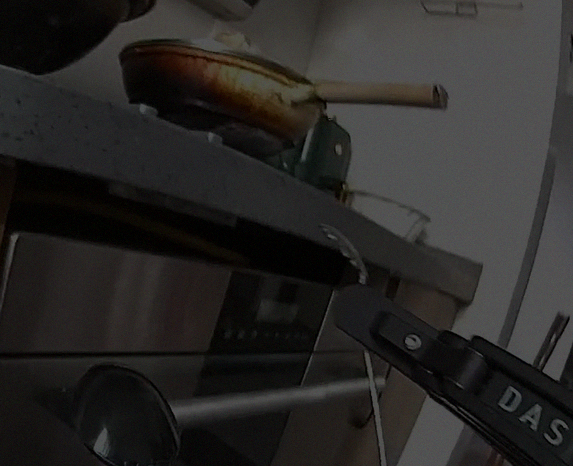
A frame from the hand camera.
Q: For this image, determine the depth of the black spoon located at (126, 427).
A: 121 mm
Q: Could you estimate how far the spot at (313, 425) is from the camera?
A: 650 mm
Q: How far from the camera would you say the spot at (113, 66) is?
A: 941 mm
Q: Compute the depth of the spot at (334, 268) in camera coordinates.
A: 711 mm
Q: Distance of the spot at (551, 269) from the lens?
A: 3344 mm
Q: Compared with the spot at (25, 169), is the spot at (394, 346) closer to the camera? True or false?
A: true
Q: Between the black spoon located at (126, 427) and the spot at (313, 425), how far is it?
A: 570 mm
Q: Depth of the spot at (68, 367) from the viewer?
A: 312 mm
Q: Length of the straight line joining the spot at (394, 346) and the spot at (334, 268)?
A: 541 mm
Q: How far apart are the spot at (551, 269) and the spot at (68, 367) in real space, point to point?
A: 3649 mm
